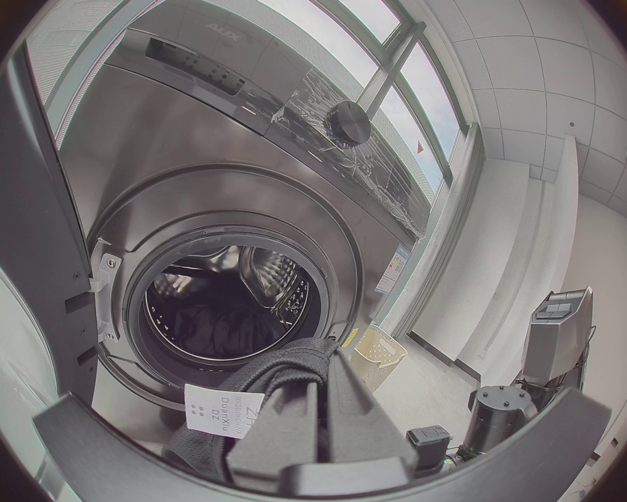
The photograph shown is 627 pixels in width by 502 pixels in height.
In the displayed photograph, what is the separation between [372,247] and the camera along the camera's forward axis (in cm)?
30.7

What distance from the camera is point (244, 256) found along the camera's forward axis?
1.599 feet

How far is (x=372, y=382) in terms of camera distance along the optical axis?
2.128ft

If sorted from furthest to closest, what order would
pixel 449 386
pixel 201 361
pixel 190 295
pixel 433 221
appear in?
1. pixel 433 221
2. pixel 449 386
3. pixel 190 295
4. pixel 201 361

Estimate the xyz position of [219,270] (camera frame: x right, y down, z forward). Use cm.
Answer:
(-26.1, 5.2, 46.8)

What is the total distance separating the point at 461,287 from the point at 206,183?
2461 millimetres

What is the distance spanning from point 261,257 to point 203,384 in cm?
35.2

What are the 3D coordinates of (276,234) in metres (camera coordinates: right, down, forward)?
(-0.046, -0.021, 0.223)

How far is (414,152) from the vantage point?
1408 mm

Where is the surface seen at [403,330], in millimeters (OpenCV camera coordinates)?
(1040, 923, 1868)

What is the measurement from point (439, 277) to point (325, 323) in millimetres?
2166

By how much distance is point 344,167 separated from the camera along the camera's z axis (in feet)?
0.732

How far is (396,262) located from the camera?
363 mm

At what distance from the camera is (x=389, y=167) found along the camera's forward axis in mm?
263

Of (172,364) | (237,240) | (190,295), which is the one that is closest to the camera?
(237,240)

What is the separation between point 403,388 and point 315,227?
1.376 metres

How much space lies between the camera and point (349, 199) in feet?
0.814

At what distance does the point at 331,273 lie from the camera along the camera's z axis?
29.4 cm

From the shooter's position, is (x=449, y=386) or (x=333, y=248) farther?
(x=449, y=386)

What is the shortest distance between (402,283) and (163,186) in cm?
198.9

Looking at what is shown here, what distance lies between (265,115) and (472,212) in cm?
266.4

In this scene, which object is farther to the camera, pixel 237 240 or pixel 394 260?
pixel 394 260

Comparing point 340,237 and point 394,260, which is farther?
point 394,260
